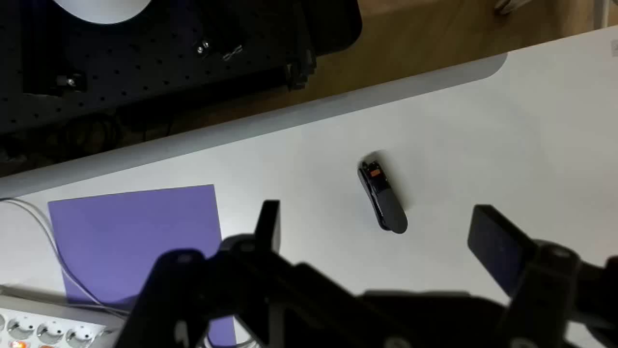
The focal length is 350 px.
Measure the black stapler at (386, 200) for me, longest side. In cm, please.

Best guess, 14.3 cm.

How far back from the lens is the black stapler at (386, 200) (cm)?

58.7 cm from the camera.

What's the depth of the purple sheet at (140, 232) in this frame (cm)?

Estimated at 58.7 cm.

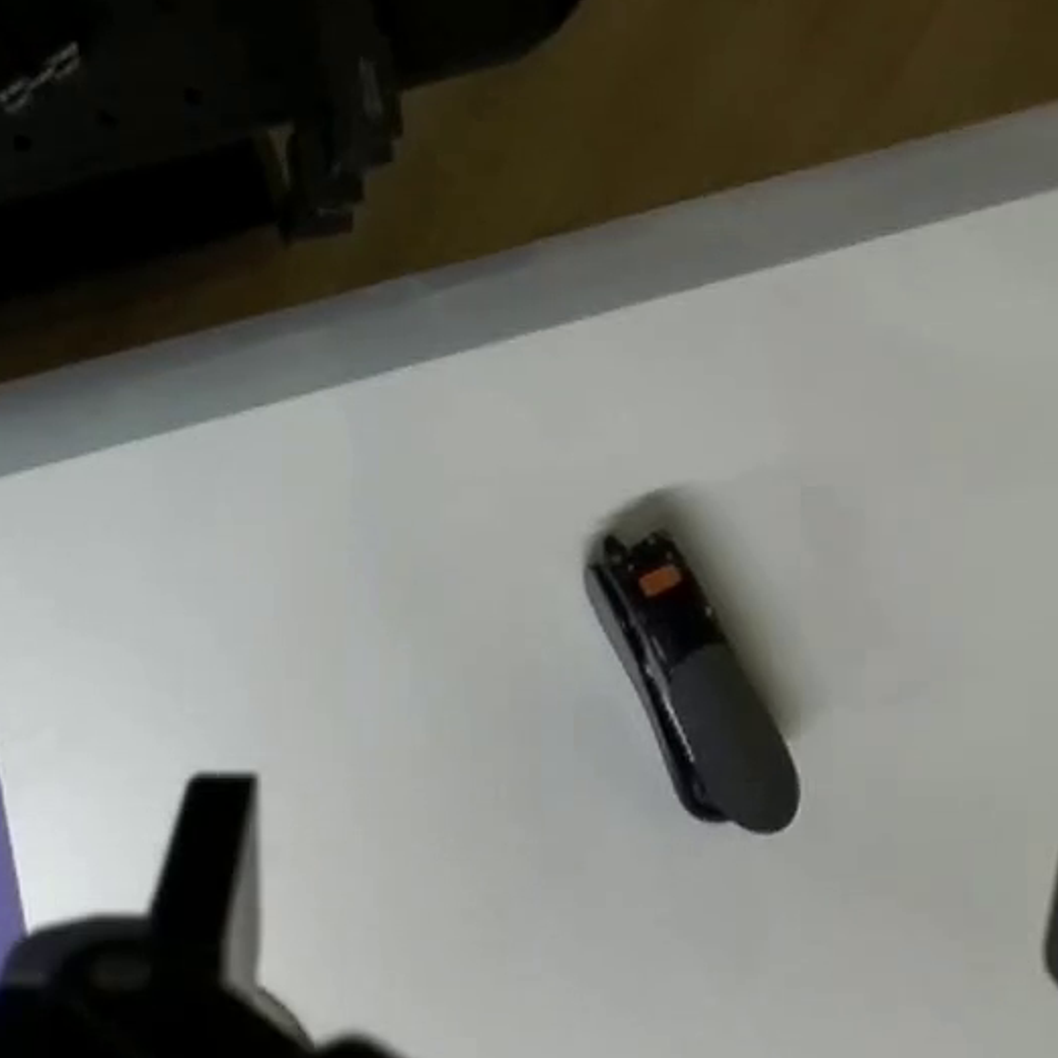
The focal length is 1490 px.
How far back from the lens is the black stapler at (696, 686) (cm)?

58.1 cm from the camera.

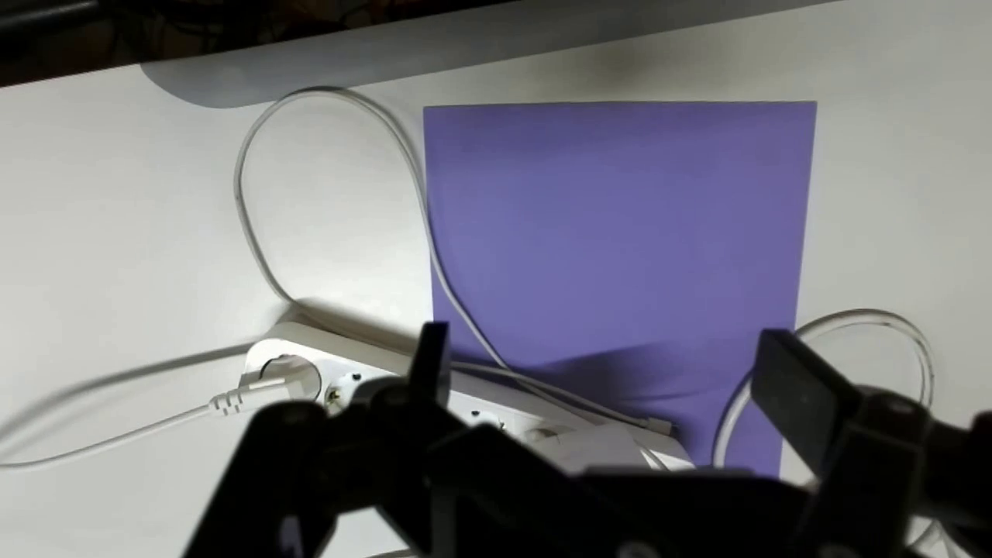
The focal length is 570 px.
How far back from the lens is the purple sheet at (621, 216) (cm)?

38.6 cm from the camera.

